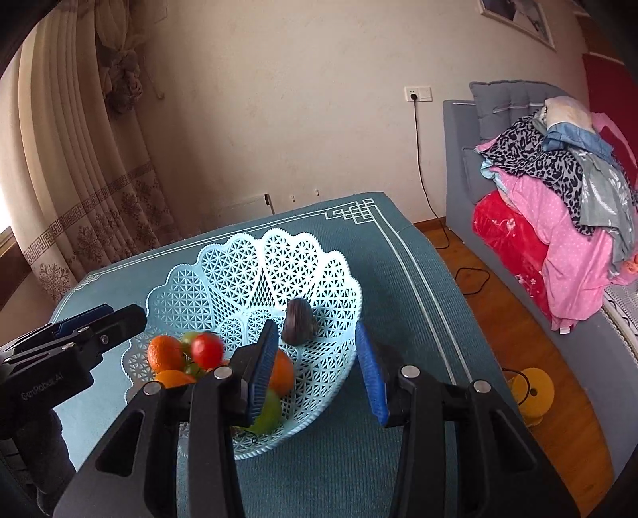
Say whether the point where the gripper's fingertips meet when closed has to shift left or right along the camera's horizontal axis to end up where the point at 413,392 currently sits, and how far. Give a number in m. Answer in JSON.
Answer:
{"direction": "right", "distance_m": 0.030}

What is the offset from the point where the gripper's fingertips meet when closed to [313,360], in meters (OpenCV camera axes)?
(-0.003, 0.040, 0.052)

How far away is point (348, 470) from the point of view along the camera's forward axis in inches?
4.65

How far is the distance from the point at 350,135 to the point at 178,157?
97.3 centimetres

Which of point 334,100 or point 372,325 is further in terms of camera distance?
point 334,100

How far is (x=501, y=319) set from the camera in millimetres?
920

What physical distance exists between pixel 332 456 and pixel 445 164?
1.649 metres

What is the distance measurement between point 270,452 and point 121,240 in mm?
1030

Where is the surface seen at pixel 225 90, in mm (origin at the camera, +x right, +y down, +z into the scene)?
(-474, -899, 978)

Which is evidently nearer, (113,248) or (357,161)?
(113,248)

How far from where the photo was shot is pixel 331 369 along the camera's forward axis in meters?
0.155

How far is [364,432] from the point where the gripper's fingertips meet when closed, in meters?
0.088

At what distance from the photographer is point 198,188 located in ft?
4.135

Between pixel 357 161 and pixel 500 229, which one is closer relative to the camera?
pixel 500 229

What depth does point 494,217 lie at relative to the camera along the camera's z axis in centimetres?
101.7

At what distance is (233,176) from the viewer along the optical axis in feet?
4.132

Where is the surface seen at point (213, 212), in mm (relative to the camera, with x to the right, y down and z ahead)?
(-615, -301, 1358)

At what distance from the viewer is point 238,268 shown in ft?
0.854

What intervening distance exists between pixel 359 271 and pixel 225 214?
128.6cm

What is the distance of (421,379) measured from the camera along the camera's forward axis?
72 mm

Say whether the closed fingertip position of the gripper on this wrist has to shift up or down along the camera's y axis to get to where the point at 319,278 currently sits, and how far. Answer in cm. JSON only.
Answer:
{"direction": "up", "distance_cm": 2.3}

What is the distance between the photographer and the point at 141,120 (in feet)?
3.088

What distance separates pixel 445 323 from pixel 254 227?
0.345 m

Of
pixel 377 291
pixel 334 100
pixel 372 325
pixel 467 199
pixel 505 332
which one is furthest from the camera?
pixel 467 199

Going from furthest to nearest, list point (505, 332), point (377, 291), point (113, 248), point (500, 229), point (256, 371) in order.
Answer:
1. point (500, 229)
2. point (505, 332)
3. point (113, 248)
4. point (377, 291)
5. point (256, 371)

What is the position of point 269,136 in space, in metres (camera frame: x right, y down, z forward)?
(-0.250, -0.675, 1.164)

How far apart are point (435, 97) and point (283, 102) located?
89.1 cm
